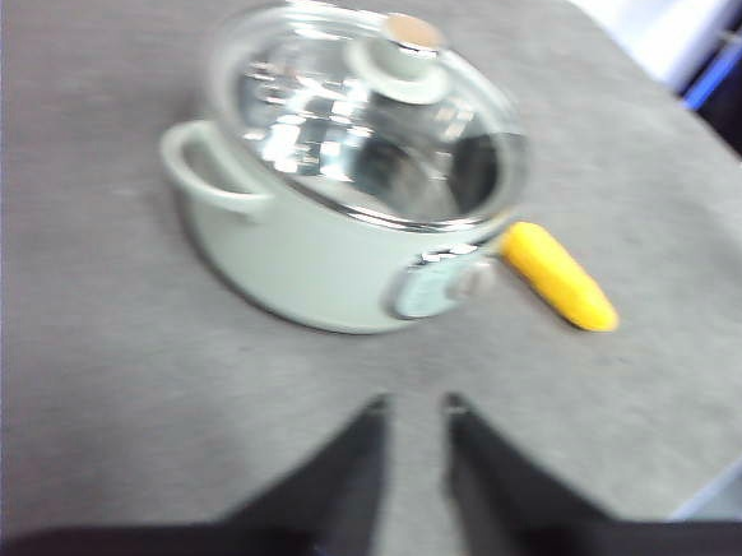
gap fingertips the yellow ribbed corn cob (mm): 434
